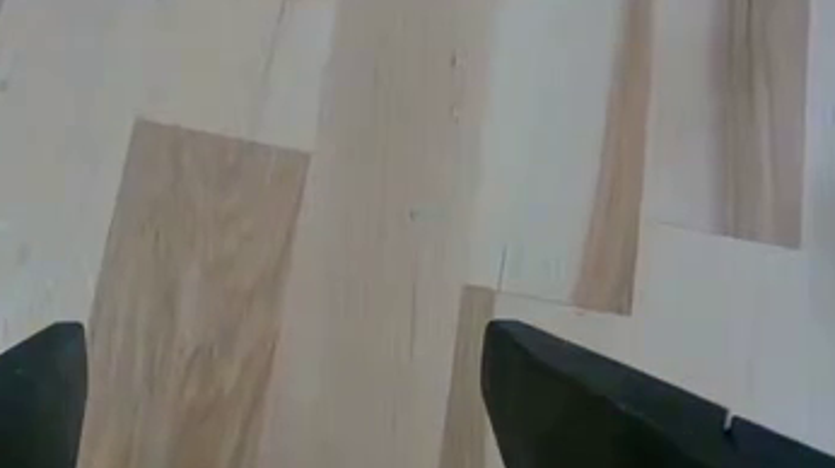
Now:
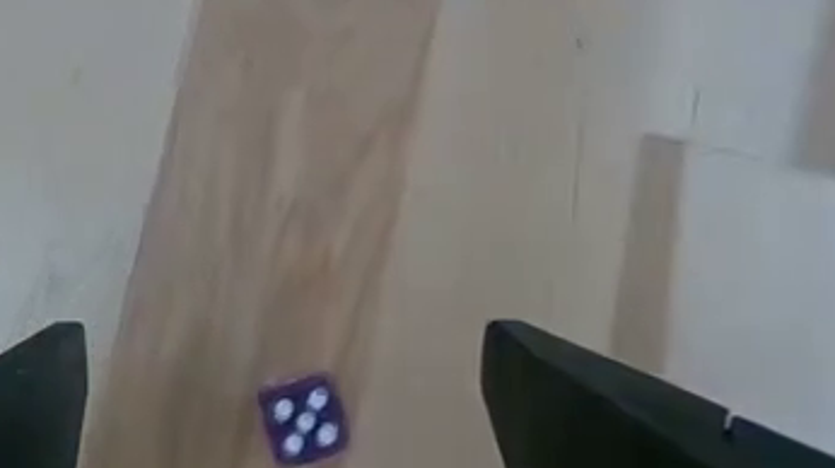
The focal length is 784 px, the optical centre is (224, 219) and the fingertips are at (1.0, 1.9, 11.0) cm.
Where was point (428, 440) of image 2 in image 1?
out of view
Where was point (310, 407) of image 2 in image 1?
out of view
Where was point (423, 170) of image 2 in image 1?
[295, 320]
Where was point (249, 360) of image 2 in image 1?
out of view
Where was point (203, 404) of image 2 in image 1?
out of view
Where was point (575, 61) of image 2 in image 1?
[410, 230]
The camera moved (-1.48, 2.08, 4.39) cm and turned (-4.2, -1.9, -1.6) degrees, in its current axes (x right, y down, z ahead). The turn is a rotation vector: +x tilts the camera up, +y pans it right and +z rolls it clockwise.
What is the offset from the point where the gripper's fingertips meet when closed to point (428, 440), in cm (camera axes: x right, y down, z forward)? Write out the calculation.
Same point in image 1: out of view, so can't triangulate
Depth by eye ≈ 14.2 cm
Right of the camera = (x - centre x) · depth / focal length = (428 - 224) · 14.2 / 784 = 3.7 cm
Down from the camera = (y - centre y) · depth / focal length = (440 - 219) · 14.2 / 784 = 4.0 cm
From the fingertips = (right, down, depth) - fingertips = (3.7, 4.0, 14.2) - (1.0, 1.9, 11.0) = (2.7, 2.1, 3.2) cm
Between the fingers? no
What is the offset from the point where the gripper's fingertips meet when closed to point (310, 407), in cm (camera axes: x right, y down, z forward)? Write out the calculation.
Same point in image 1: out of view, so can't triangulate
Depth by eye ≈ 14.2 cm
Right of the camera = (x - centre x) · depth / focal length = (310 - 224) · 14.2 / 784 = 1.6 cm
Down from the camera = (y - centre y) · depth / focal length = (407 - 219) · 14.2 / 784 = 3.4 cm
From the fingertips = (right, down, depth) - fingertips = (1.6, 3.4, 14.2) - (1.0, 1.9, 11.0) = (0.6, 1.5, 3.2) cm
Between the fingers? no
